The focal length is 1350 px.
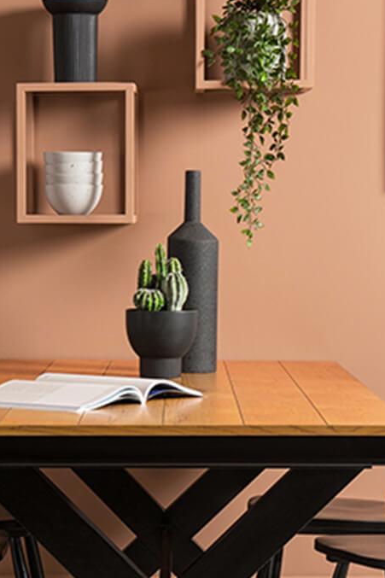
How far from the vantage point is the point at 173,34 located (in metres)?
3.73

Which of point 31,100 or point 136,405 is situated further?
point 31,100

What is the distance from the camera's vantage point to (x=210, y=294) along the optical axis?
131 inches

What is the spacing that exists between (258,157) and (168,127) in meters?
0.26

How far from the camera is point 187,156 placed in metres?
3.74

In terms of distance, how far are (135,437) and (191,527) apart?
1003mm

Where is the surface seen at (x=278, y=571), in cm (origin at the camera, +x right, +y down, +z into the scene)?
(21, 69, 329)

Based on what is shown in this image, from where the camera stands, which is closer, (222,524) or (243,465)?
(243,465)

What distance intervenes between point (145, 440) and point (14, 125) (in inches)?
58.2

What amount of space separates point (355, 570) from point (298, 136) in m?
1.23

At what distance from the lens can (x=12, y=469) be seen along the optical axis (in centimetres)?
260

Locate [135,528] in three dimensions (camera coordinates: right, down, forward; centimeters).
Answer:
(-15, 62, 344)

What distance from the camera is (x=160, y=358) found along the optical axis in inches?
119

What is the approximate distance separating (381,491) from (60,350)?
0.98 metres

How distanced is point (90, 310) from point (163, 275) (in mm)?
769

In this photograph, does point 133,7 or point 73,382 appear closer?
point 73,382

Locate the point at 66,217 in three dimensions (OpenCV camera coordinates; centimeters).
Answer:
(-33, -19, 354)

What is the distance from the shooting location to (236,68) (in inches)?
138

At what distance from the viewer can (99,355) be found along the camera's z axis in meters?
3.76

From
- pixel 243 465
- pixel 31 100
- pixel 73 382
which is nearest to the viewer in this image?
pixel 243 465

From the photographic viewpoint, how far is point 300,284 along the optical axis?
3759 mm

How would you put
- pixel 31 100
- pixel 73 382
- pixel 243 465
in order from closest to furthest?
1. pixel 243 465
2. pixel 73 382
3. pixel 31 100

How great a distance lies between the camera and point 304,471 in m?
2.62
